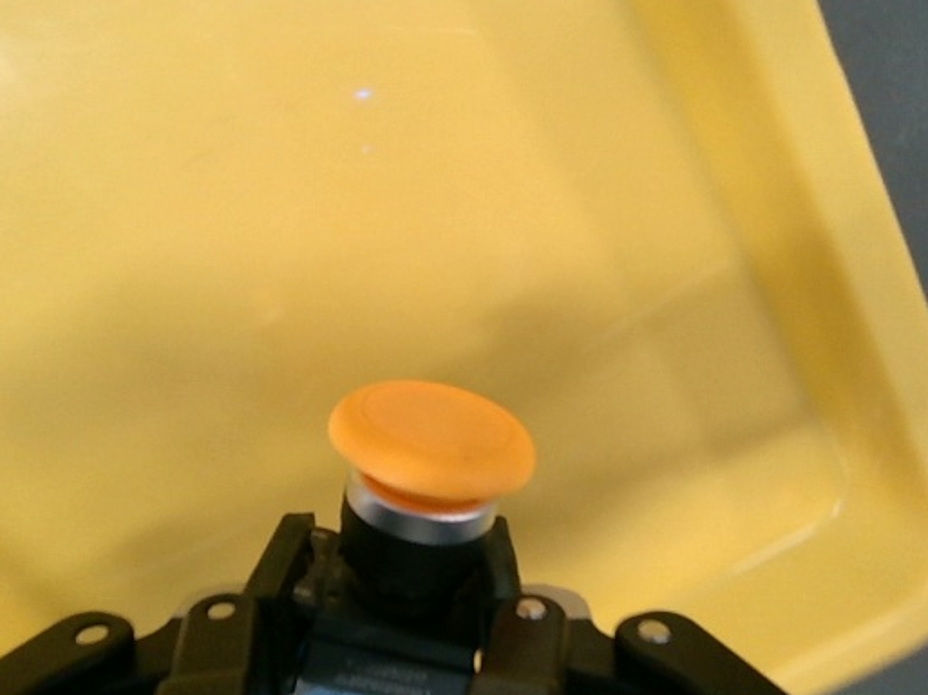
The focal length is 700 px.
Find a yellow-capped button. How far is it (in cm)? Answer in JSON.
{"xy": [433, 446], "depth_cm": 12.2}
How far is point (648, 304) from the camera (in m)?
0.179
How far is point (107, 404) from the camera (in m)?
0.178
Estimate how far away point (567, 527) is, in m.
0.199
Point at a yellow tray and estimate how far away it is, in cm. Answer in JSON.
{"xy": [268, 147], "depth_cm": 16.1}
